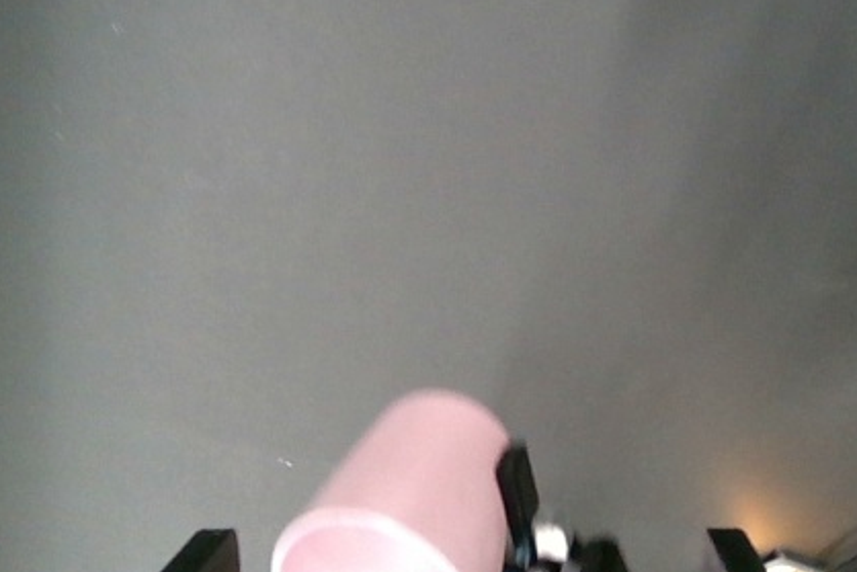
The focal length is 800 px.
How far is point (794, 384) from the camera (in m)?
0.747
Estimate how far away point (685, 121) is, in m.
0.603
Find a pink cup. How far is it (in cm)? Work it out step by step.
Pixel: (388, 566)
Opposite edges: (288, 525), (501, 559)
Size in the image = sqrt((501 - 288)^2 + (559 - 525)^2) = 216 px
Actual size ≈ 6.4 cm
Depth = focal length * actual size / size in the image = 800 * 6.4 / 216 = 23.7 cm
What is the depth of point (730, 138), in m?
0.611
